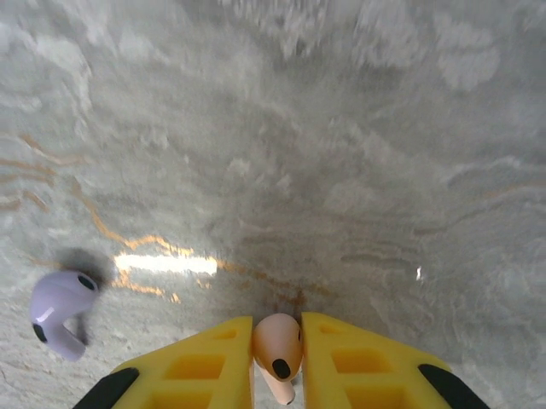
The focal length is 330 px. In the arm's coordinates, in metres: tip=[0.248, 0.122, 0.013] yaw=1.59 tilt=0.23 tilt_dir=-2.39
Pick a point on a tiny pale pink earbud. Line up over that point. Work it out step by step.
Tiny pale pink earbud: at (279, 348)
Where the gripper would land: (277, 330)
Gap right in the image ≈ 0.002 m
Gap up in the image ≈ 0.001 m
Image right, in the arm's axes = (cos(yaw), sin(yaw)) = (cos(1.59), sin(1.59)) = (-0.019, 1.000)
Image up, in the arm's axes = (-sin(yaw), cos(yaw)) = (-1.000, -0.019)
Move = gap right × image right + gap up × image up = 0.002 × (-0.019, 1.000) + 0.001 × (-1.000, -0.019) = (-0.001, 0.002) m
Target = tip + move = (0.248, 0.122) + (-0.001, 0.002) = (0.247, 0.124) m
Distance to move = √((-0.001)² + 0.002²) = 0.002 m
Lined up to begin with (within 0.02 m)? 0.002 < 0.02, so yes
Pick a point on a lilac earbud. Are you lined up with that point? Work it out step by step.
Lilac earbud: at (59, 312)
Where the gripper would land: (277, 330)
Gap right in the image ≈ -0.059 m
Gap up in the image ≈ 0.008 m
Image right, in the arm's axes = (cos(yaw), sin(yaw)) = (cos(1.59), sin(1.59)) = (-0.019, 1.000)
Image up, in the arm's axes = (-sin(yaw), cos(yaw)) = (-1.000, -0.019)
Move = gap right × image right + gap up × image up = -0.059 × (-0.019, 1.000) + 0.008 × (-1.000, -0.019) = (-0.007, -0.059) m
Target = tip + move = (0.248, 0.122) + (-0.007, -0.059) = (0.241, 0.063) m
Distance to move = √((-0.007)² + (-0.059)²) = 0.059 m
Lined up (within 0.02 m)? 0.059 ≥ 0.02, so no
